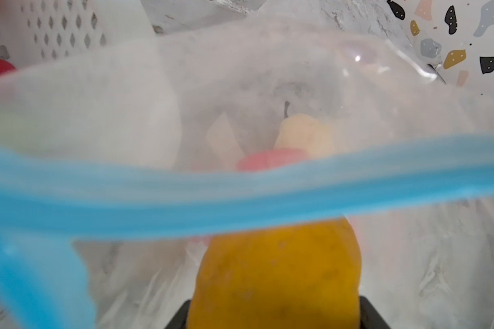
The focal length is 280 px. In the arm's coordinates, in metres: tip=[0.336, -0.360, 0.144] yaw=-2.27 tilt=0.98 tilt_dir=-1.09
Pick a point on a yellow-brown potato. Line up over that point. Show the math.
Yellow-brown potato: at (275, 304)
Going straight down, the gripper lands at: (271, 317)
Error right in the image ≈ -0.014 m
Error up in the image ≈ 0.005 m
Image right, in the arm's axes = (cos(yaw), sin(yaw)) = (cos(-2.27), sin(-2.27)) = (-0.644, -0.765)
Image up, in the arm's axes = (-sin(yaw), cos(yaw)) = (0.765, -0.644)
Move = error right × image right + error up × image up = -0.014 × (-0.644, -0.765) + 0.005 × (0.765, -0.644) = (0.013, 0.007) m
Target = tip + move = (0.336, -0.360) + (0.013, 0.007) = (0.349, -0.353) m
Distance to move = √(0.013² + 0.007²) = 0.015 m
Lined up before moving (within 0.02 m)? 0.015 < 0.02, so yes
